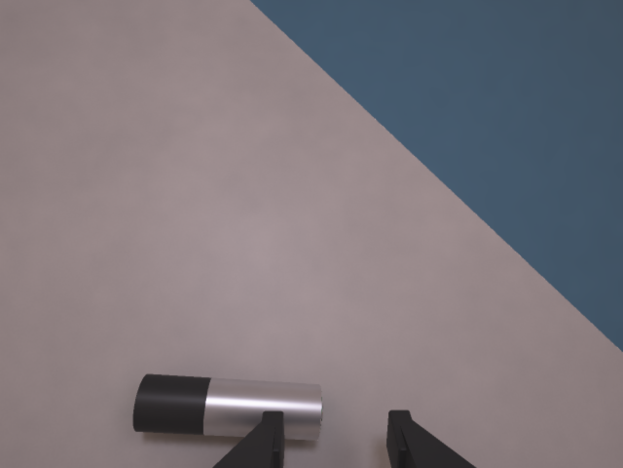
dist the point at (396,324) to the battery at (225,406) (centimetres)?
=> 8.7
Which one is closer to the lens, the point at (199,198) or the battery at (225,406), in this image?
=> battery at (225,406)
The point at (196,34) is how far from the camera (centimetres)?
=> 25.2
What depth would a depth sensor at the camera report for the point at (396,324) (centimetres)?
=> 19.6
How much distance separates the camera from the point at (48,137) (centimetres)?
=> 21.2
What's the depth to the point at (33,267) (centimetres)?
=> 18.6
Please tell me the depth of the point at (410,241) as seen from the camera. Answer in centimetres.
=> 21.4
